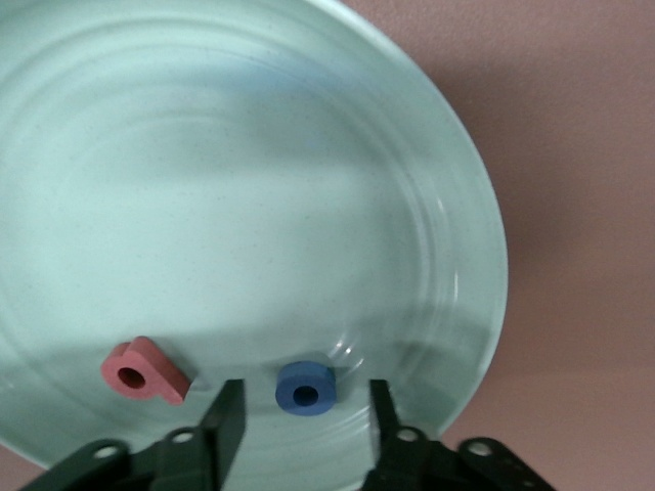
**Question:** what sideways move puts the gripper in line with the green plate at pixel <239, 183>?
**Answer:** 1.9 cm left

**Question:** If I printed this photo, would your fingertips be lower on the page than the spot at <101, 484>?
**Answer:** no

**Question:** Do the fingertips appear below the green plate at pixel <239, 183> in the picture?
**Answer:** yes

